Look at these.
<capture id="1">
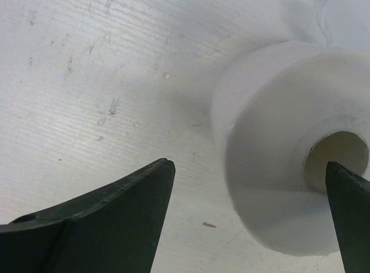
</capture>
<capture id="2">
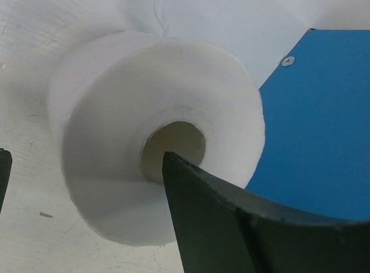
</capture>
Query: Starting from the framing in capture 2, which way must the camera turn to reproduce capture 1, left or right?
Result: left
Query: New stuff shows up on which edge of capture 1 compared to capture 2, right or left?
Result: left
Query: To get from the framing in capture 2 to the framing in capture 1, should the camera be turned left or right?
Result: left
